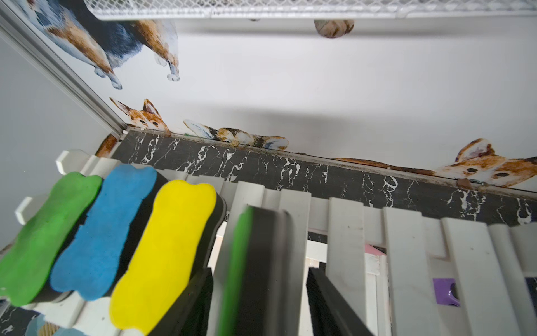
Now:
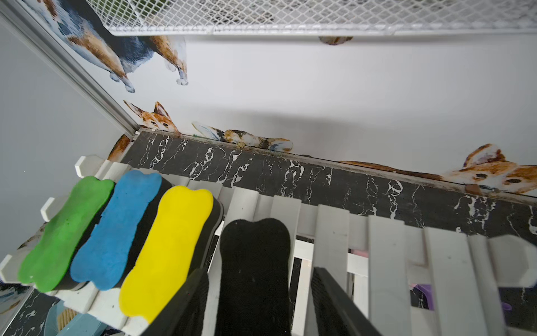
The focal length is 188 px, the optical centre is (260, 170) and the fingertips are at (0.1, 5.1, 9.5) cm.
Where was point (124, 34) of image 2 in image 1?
[112, 18]
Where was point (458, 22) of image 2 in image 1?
[473, 3]
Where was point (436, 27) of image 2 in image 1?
[450, 9]
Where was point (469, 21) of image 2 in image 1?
[485, 1]
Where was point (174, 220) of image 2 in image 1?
[172, 218]
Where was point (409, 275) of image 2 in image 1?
[431, 269]
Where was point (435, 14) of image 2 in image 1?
out of view
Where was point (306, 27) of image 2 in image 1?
[313, 9]
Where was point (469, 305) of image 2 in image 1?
[498, 298]
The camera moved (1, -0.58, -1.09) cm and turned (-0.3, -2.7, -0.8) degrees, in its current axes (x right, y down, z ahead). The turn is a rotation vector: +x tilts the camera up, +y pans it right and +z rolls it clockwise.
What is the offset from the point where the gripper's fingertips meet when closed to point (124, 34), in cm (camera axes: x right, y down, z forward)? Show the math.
Match in image 1: (112, 18)
Lens distortion: small
Without the rotation = (112, 18) rotated by (0.3, 2.7, 0.8) degrees = (127, 20)
Parallax in y = 20 - 34 = -14 px
Pixels from centre = 20 - 170 = -150 px
Depth = (focal length * move down - pixels from centre * move ahead) / parallax = (188 * (-0.58) - (-150) * (-1.09)) / (-14) = (-109.04 - 163.5) / (-14) = -272.54 / (-14) = 19.5 cm
Right of the camera ≈ -14.1 cm
Down from the camera ≈ -13.2 cm
From the fingertips = (right, down, depth) - fingertips = (-14.1, -13.2, 19.5) - (0.1, 5.1, 9.5) = (-14.2, -18.3, 10.0) cm
Would the fingertips close on that exact spot? no
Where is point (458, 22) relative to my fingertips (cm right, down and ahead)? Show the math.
Match in image 1: (473, 3)
Lens distortion: small
Without the rotation = (473, 3) rotated by (0.3, 2.7, 0.8) degrees = (498, -5)
Parallax in x = 498 - 458 = 40 px
Pixels from centre = 498 - 260 = 238 px
Depth = (focal length * move right - pixels from centre * move ahead) / parallax = (188 * 1 - 238 * (-1.09)) / 40 = (188 - (-259.42)) / 40 = 447.42 / 40 = 11.2 cm
Right of the camera ≈ 11.8 cm
Down from the camera ≈ -8.2 cm
From the fingertips = (right, down, depth) - fingertips = (11.8, -8.2, 11.2) - (0.1, 5.1, 9.5) = (11.7, -13.3, 1.7) cm
Would the fingertips close on that exact spot? no
